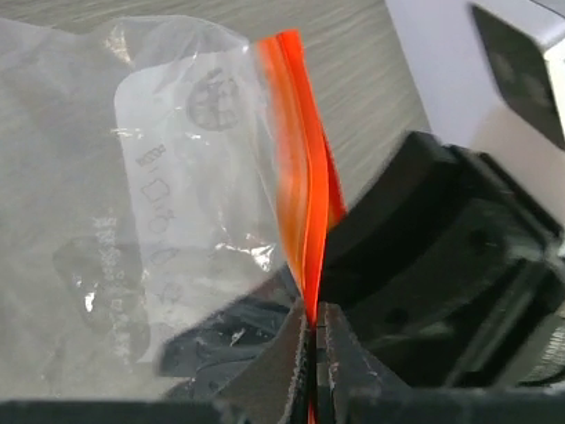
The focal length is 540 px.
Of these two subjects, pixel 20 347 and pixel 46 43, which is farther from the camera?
pixel 46 43

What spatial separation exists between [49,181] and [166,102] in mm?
81

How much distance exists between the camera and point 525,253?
0.14 m

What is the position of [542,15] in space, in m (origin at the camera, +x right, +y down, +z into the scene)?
(0.067, -0.051, 0.136)

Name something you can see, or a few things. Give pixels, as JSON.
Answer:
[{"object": "orange-red zip strip", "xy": [299, 184]}]

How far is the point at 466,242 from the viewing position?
0.501 ft

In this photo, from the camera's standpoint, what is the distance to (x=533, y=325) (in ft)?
0.50

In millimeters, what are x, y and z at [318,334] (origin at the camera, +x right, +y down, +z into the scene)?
(8, 26, 114)

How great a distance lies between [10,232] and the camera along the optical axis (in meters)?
0.30

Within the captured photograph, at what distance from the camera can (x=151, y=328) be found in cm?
31.8

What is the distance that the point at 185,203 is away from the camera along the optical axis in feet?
1.11

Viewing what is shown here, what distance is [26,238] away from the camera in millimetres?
305

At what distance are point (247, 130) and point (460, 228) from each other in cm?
22.3

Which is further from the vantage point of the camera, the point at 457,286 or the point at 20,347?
the point at 20,347

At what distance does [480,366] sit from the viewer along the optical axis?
0.535 feet

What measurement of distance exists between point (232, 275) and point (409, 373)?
0.636ft

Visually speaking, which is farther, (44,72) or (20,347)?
(44,72)

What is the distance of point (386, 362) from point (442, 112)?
24.81 inches
